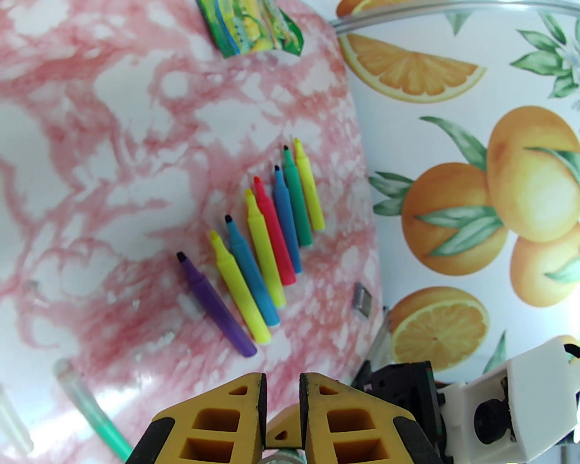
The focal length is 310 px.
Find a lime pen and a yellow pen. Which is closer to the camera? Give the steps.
Lime pen: pixel (258, 231), depth ≈ 28.1 cm
Yellow pen: pixel (226, 263), depth ≈ 24.3 cm
Compare the depths: 24.3 < 28.1
Closer: yellow pen
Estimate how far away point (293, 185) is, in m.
0.340
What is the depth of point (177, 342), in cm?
20.7
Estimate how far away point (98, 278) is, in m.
0.159
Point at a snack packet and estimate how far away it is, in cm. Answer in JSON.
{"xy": [242, 26], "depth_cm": 24.7}
